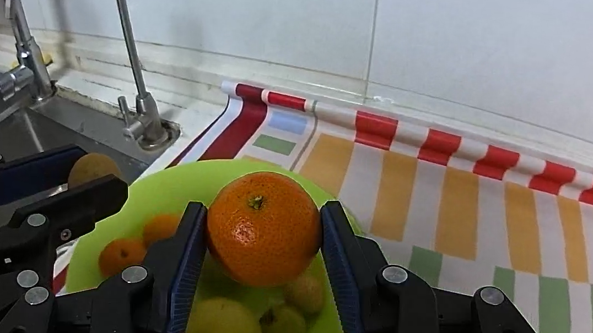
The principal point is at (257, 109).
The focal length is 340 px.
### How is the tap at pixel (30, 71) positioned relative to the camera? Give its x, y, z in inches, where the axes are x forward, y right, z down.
17.6, -14.6, -3.0

